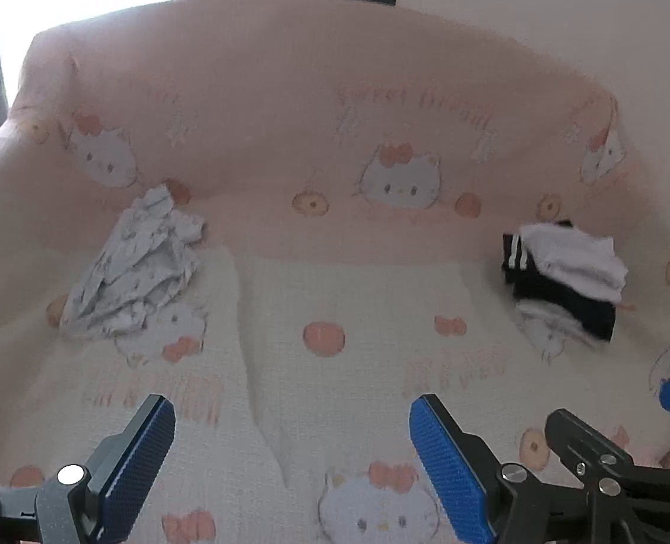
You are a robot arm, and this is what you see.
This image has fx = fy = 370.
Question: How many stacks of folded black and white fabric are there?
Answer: One

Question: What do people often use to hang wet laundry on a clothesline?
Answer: Clothes pegs

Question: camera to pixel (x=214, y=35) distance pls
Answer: Maybe 50.0cm.

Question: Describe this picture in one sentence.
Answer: Two gripper fingers with blue pads reach over a pale cloth printed with Hello Kitty faces, with a crumpled light-coloured cloth on the left and a small stack of folded black and white fabric on the right.

